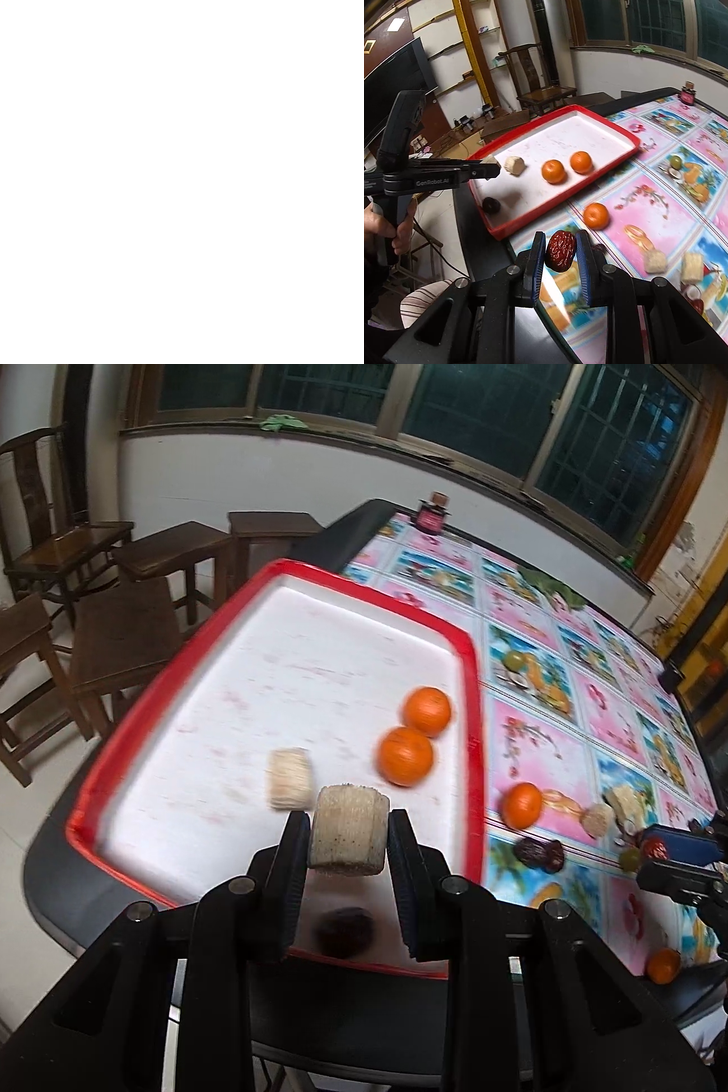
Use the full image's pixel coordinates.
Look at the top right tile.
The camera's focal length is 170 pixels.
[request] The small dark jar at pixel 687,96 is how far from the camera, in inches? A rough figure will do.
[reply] 16 in.
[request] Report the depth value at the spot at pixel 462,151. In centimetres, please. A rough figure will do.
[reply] 159 cm.
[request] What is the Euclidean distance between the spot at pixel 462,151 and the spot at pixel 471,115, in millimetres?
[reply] 559 mm.
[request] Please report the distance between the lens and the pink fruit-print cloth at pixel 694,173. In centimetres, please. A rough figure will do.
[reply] 23 cm.
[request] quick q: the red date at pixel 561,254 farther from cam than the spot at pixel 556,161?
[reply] No.
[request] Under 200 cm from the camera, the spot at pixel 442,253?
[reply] Yes.
